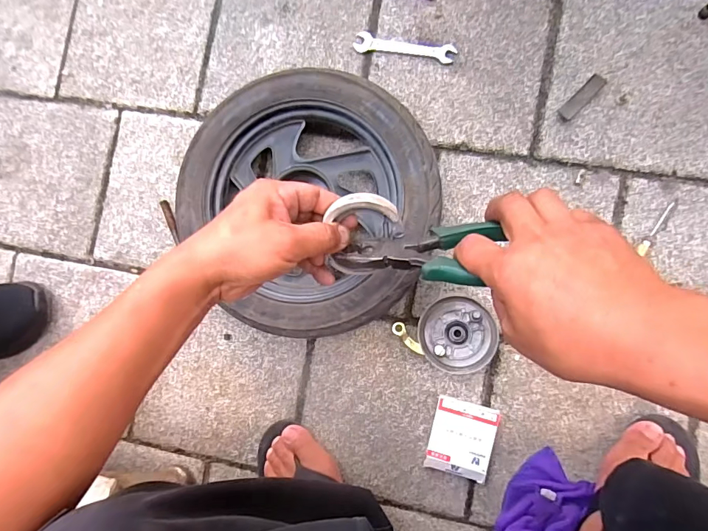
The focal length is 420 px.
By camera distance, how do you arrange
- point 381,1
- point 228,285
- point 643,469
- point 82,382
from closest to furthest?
point 82,382
point 228,285
point 643,469
point 381,1

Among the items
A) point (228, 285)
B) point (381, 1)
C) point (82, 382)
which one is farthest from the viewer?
point (381, 1)

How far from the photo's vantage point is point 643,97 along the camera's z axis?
21.70 inches

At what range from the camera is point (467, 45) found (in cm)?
58.7

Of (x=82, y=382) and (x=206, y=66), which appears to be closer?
(x=82, y=382)

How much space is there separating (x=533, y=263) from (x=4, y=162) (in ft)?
2.62

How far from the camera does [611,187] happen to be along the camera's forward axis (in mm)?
555

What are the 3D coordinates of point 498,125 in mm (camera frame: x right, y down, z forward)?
(199, -193, 579)

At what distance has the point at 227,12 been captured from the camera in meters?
0.64

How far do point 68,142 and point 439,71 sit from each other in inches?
22.61

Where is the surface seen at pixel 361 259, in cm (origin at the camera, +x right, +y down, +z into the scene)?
(0.6, -0.5, 36.6)

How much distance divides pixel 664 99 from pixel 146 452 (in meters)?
0.87

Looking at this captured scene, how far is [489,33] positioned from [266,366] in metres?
0.56

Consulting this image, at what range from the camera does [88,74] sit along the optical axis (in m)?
0.66

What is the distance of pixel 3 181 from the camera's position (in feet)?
2.19

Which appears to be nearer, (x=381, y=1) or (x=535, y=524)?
(x=535, y=524)

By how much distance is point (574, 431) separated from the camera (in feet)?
1.81

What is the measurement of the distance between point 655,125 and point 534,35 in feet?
0.65

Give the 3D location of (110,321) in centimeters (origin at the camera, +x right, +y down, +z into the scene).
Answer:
(-17.0, 3.9, 29.4)

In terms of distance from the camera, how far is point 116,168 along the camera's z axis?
64.9 cm

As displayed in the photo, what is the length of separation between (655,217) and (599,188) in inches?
3.08

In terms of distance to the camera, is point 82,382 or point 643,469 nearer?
point 82,382

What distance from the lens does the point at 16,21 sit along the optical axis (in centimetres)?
67.2
